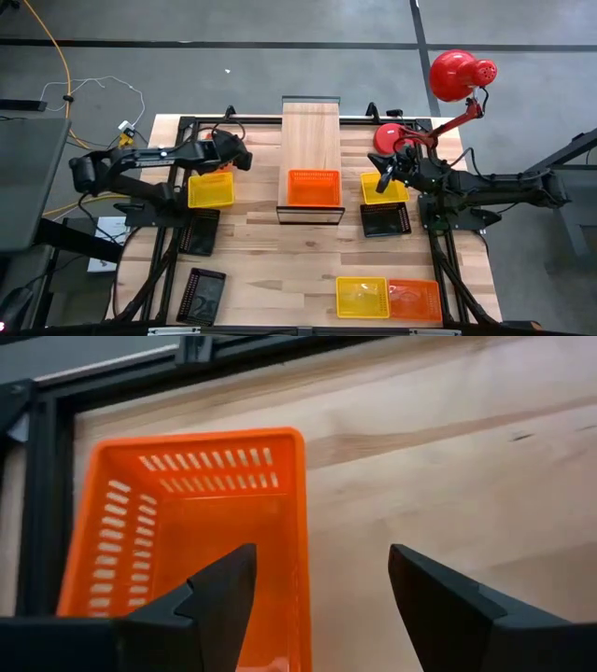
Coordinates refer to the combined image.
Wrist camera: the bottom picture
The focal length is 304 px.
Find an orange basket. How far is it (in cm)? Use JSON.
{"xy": [191, 538], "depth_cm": 19.9}
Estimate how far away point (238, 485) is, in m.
0.19
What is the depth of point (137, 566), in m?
0.18
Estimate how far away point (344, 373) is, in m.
0.23
